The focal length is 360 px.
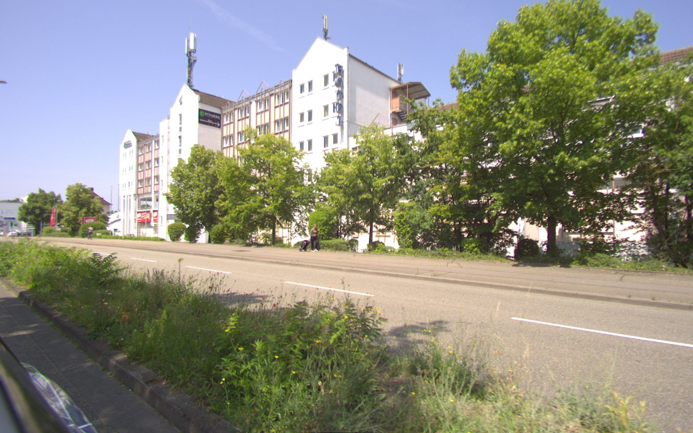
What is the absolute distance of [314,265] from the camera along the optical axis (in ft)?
48.8

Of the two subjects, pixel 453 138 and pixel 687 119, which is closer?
pixel 687 119

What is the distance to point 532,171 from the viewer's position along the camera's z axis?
13.1 m

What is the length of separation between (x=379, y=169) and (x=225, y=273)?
12.2 metres

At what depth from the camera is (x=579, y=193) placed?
527 inches

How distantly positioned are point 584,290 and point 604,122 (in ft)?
20.6

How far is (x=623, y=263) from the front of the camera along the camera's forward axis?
12.3 meters

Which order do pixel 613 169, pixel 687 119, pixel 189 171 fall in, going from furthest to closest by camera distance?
pixel 189 171
pixel 613 169
pixel 687 119

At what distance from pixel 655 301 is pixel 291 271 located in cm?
1012

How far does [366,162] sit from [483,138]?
5.81 m

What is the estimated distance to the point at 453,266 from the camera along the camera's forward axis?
13827 mm

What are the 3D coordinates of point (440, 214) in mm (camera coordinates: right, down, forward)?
(4387, -48, 15913)

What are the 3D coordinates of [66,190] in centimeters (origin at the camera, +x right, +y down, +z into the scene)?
(-4575, -403, 6002)

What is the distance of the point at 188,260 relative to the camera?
694 inches

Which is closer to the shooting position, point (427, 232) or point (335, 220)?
point (427, 232)

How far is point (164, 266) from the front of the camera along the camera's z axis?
14.4m

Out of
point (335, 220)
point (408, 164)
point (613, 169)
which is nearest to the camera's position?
point (613, 169)

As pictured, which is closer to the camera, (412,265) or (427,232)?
(412,265)

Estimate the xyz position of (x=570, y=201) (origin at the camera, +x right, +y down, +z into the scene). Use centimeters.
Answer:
(852, -50, 1341)

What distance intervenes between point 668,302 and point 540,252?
32.8 feet

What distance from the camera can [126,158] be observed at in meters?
68.1

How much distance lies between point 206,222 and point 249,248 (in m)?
6.95

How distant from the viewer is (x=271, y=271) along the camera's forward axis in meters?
12.9
